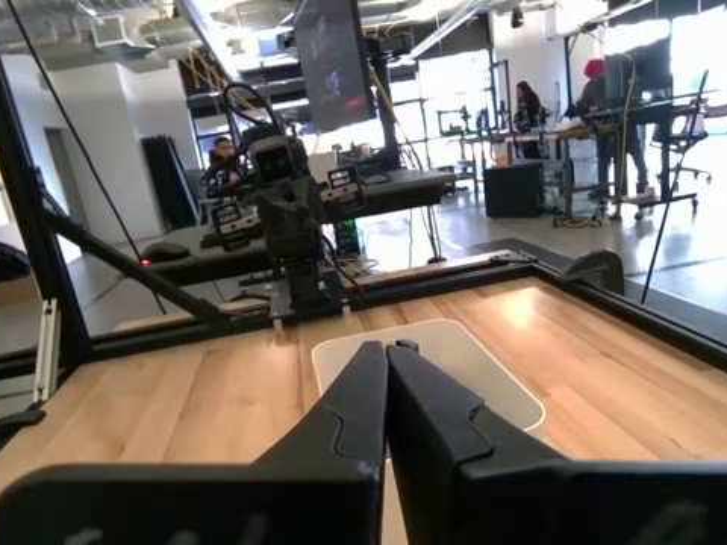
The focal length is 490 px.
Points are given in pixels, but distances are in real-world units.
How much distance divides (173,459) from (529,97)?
5241 millimetres

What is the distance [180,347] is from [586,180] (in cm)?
482.9

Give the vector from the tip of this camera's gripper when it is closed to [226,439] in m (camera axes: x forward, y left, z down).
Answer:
(0.355, 0.138, 0.142)

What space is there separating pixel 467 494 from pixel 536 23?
231.68 inches

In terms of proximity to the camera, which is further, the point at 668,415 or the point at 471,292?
the point at 471,292

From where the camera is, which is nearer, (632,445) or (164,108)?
(632,445)

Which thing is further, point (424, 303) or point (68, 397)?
point (424, 303)

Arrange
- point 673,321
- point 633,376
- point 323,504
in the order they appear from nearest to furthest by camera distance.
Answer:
point 323,504 < point 633,376 < point 673,321

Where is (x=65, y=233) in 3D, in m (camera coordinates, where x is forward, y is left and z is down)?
(0.675, 0.423, -0.055)

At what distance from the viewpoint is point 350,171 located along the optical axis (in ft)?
2.063

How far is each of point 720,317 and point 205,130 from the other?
180.41 inches

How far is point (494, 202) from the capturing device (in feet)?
16.162

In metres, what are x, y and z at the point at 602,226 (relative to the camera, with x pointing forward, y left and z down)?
(4.114, -1.958, -0.380)

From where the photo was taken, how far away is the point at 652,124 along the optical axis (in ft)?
13.711

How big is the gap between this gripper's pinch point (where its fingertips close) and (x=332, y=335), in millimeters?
572

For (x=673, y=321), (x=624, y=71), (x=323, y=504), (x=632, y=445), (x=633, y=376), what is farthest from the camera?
(x=624, y=71)

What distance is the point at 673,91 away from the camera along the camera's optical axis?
3.957 m

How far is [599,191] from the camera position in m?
4.547

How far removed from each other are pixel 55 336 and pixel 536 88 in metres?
5.428

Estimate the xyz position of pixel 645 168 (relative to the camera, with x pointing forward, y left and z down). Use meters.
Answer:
(4.298, -2.420, -0.890)

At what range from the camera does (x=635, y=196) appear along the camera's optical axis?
4.227 meters

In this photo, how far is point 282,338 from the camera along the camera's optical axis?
69.6 cm

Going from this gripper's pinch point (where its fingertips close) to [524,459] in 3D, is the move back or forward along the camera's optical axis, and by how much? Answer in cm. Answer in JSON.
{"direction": "back", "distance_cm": 5.0}

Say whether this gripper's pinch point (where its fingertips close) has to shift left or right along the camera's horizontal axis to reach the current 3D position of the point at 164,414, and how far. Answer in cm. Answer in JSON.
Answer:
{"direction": "left", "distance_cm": 22.6}

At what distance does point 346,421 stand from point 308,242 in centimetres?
67.4

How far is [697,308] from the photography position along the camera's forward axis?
2.431 metres

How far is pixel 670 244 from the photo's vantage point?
3.450m
